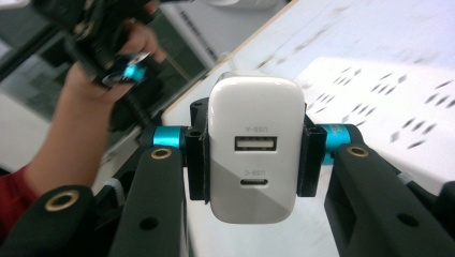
Operator: Exceeds 1.5cm in width: the white USB charger located at <254, 150>? True or false?
Robot: True.
Operator: Length of the white USB charger located at <254, 150>? Measure in cm. Number only.
Robot: 5.8
Operator: Tell me how far into the scene the strip located at <387, 90> sits, measured from the camera. Measure in cm. Number only.
Robot: 19.2
